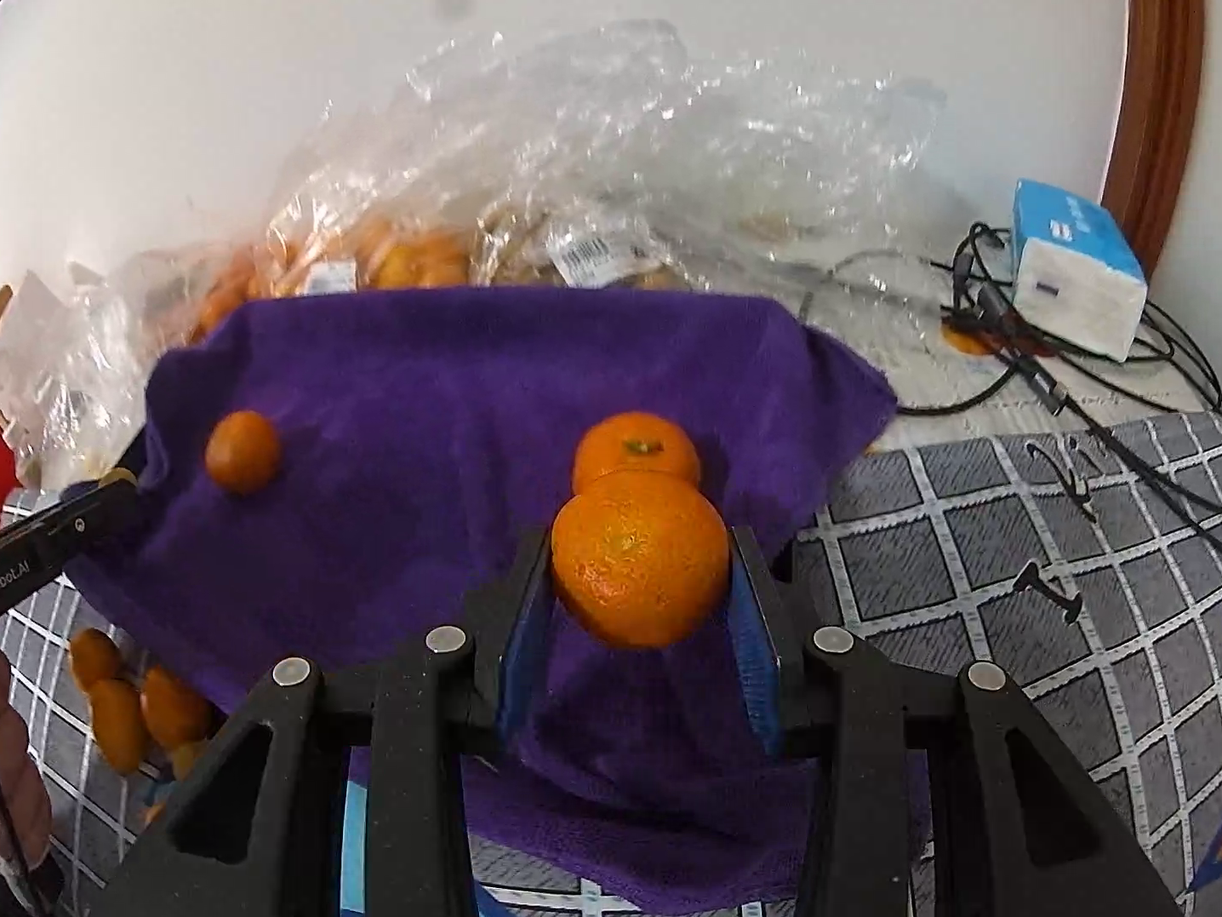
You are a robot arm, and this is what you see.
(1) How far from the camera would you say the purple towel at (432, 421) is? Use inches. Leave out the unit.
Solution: 8.8
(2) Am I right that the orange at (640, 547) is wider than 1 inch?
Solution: yes
